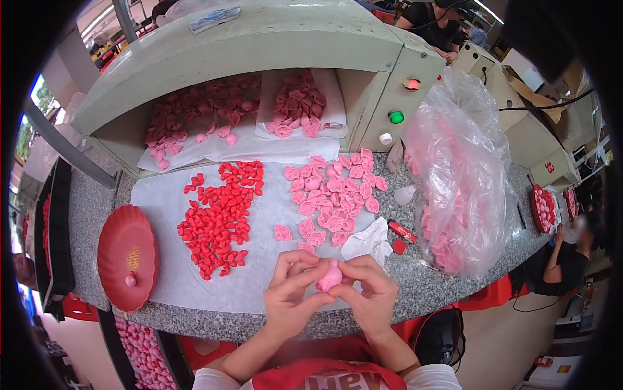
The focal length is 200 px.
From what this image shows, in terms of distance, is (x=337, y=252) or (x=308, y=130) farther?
(x=308, y=130)

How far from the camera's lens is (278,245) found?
36.8 cm

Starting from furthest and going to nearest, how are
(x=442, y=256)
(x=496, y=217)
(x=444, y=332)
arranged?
(x=444, y=332)
(x=442, y=256)
(x=496, y=217)

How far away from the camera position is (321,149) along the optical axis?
419 millimetres

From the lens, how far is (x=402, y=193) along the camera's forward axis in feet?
1.254

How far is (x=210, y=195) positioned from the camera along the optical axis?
373 millimetres

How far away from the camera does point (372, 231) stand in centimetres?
38.0

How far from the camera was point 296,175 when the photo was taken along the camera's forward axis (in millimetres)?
400

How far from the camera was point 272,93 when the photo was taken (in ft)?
1.439

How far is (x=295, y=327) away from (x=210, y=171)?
0.364 meters

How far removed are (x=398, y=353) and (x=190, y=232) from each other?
1.476 feet

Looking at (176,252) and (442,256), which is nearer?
(176,252)

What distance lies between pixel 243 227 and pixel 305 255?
0.178 metres

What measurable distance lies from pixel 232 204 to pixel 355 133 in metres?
0.278

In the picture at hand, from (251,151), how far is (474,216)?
48.3 centimetres

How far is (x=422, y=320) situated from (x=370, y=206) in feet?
1.583

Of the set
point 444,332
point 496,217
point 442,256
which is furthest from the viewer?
point 444,332

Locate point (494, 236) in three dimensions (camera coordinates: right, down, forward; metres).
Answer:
(0.352, 0.049, 0.265)

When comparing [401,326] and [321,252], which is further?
[401,326]

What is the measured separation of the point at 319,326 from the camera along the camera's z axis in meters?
0.328

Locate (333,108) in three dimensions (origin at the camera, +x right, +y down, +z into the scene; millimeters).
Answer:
(45, -235, 412)

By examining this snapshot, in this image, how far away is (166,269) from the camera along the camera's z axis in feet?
1.074

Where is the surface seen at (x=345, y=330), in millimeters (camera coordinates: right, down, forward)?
(60, 228, 329)
